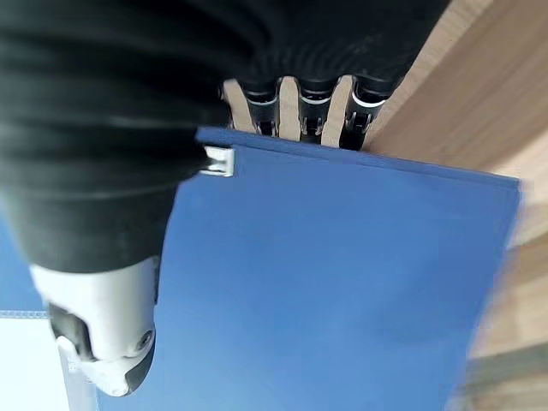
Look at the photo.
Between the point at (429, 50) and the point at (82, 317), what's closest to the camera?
point at (82, 317)
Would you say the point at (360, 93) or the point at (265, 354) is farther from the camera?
point at (265, 354)
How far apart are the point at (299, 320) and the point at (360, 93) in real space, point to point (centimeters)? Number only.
10.3
